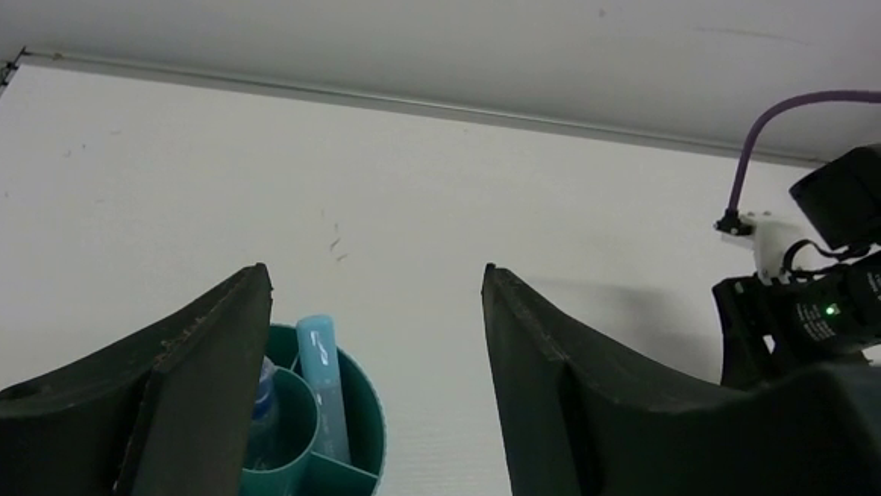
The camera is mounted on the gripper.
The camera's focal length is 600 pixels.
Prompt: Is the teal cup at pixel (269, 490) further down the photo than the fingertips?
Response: yes

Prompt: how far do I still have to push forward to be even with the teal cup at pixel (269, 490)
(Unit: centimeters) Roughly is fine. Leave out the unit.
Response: 1

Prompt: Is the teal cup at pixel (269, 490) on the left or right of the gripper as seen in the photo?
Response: left

